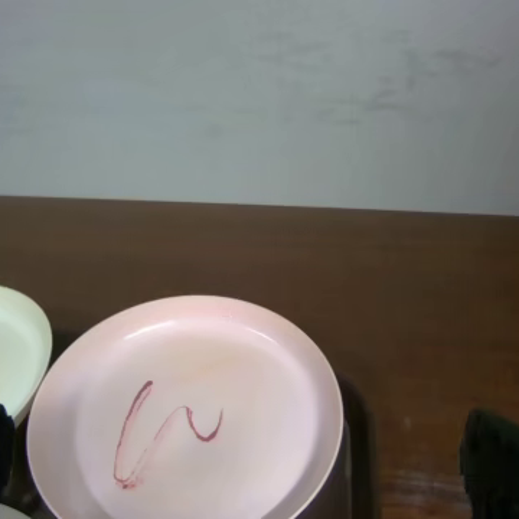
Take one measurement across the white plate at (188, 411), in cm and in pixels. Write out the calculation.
True size ≈ 18.2 cm
Edges: (32, 407), (340, 407)
Size in the image = 340 - 32 = 308 px
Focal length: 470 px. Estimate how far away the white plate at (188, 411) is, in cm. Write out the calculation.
Distance = focal length · true size / size in the image = 470 · 18.2 / 308 = 27.8 cm
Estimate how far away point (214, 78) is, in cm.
51.1
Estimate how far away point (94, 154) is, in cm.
56.9
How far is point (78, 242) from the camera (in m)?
0.515
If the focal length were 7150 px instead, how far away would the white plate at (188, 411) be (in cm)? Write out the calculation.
Distance = focal length · true size / size in the image = 7150 · 18.2 / 308 = 422.5 cm
